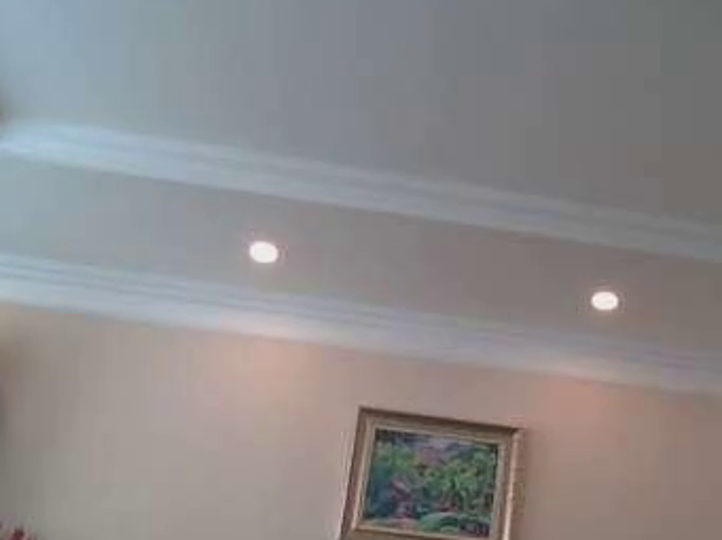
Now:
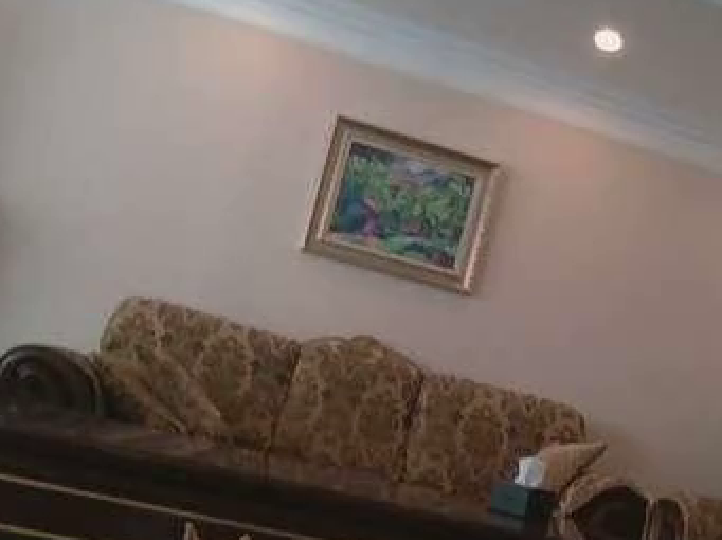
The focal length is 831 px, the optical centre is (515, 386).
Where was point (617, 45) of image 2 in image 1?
[613, 303]
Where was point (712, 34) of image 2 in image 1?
[701, 283]
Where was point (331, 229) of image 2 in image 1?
[365, 517]
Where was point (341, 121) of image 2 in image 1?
[364, 412]
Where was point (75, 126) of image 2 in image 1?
[114, 456]
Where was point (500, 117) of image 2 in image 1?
[514, 383]
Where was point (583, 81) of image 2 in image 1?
[588, 338]
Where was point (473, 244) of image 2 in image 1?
[505, 509]
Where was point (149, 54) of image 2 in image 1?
[180, 379]
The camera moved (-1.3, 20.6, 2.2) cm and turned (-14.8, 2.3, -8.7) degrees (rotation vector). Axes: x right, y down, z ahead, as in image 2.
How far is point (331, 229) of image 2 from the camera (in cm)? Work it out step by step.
In image 1: (365, 517)
Lens distortion: small
Without the rotation = (365, 517) rotated by (14.8, -2.3, 8.7) degrees = (329, 275)
Parallax in y = 275 - 229 = 46 px
Pixels from centre = 275 - 386 = -111 px
Depth = (focal length * move down - pixels from centre * move ahead) / parallax = (831 * 20.6 - (-111) * 2.2) / 46 = (17118.6 - (-244.2)) / 46 = 17362.8 / 46 = 377.5 cm
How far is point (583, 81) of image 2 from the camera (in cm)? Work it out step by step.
In image 1: (588, 338)
Lens distortion: small
Without the rotation = (588, 338) rotated by (14.8, -2.3, 8.7) degrees = (581, 126)
Parallax in y = 126 - 81 = 45 px
Pixels from centre = 126 - 386 = -260 px
Depth = (focal length * move down - pixels from centre * move ahead) / parallax = (831 * 20.6 - (-260) * 2.2) / 45 = (17118.6 - (-572)) / 45 = 17690.6 / 45 = 393.1 cm
